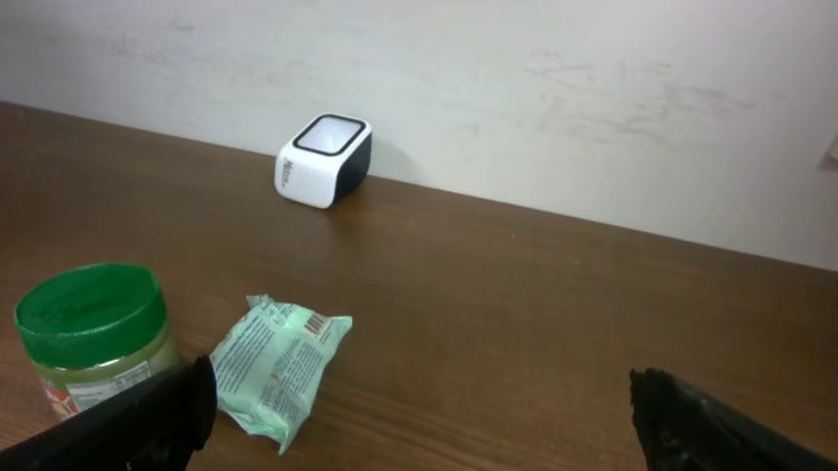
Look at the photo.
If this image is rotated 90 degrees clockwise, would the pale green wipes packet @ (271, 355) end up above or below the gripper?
Above.
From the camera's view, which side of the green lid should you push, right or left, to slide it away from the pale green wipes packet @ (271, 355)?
Right.
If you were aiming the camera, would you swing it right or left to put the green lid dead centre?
Left.
